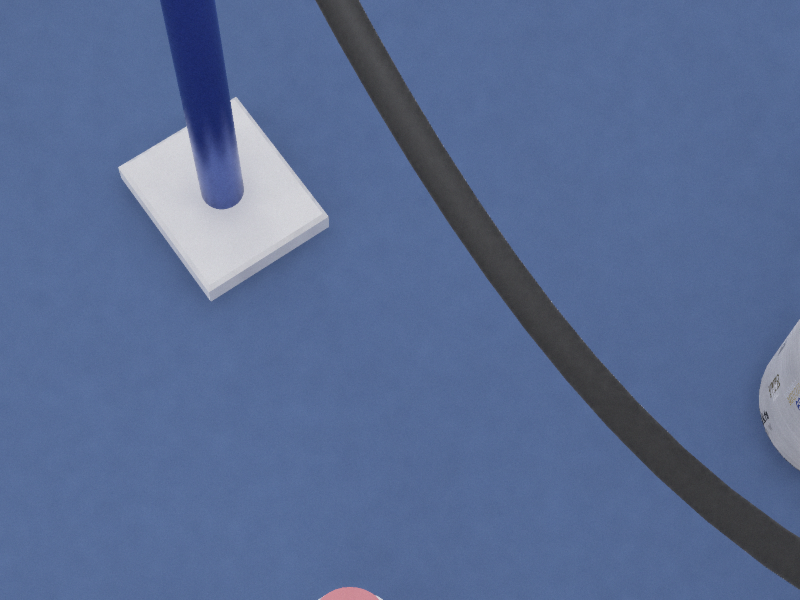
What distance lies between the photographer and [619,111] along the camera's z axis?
759 millimetres

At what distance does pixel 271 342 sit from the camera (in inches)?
27.92

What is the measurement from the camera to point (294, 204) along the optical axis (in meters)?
0.719

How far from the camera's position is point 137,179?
0.722 meters

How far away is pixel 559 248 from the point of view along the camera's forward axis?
2.397ft

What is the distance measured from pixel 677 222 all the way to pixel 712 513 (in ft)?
1.184

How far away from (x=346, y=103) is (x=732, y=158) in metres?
0.189

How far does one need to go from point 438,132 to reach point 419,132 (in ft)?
1.052

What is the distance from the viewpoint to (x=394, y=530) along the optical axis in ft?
2.222

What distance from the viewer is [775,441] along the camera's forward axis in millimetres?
687

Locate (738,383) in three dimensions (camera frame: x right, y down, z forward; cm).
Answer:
(15.4, 3.8, 70.7)

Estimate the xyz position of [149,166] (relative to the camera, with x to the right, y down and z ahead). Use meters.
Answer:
(-0.117, -0.062, 0.725)

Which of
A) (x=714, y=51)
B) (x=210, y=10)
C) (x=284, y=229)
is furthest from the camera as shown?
(x=714, y=51)

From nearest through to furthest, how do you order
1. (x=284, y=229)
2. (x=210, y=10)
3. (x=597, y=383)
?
(x=597, y=383) < (x=210, y=10) < (x=284, y=229)

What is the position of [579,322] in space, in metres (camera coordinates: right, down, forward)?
(0.083, 0.010, 0.716)

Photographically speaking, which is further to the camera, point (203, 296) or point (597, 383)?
point (203, 296)

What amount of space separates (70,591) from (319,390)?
0.455 ft

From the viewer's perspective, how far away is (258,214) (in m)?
0.717

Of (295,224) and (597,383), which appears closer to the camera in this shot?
(597,383)

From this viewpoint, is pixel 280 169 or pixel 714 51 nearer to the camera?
pixel 280 169

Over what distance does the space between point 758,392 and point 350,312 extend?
189 mm

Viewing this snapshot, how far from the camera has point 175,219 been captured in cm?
71.5

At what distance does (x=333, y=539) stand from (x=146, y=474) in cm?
8.7
